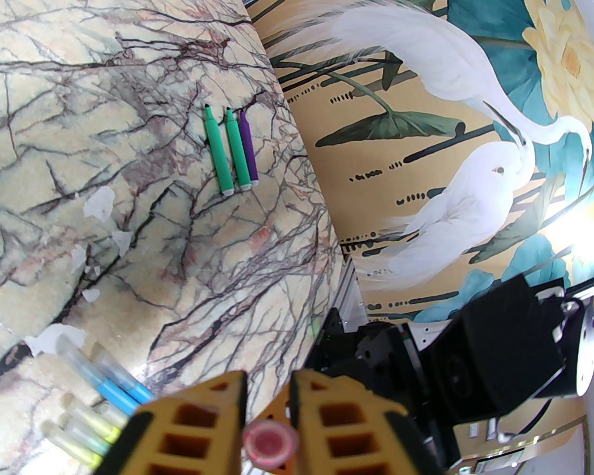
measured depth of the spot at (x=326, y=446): 5 cm.
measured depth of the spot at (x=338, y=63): 62 cm.
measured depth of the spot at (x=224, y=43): 46 cm.
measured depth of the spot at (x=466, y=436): 201 cm.
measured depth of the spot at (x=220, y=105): 41 cm.
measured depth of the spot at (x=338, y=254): 69 cm.
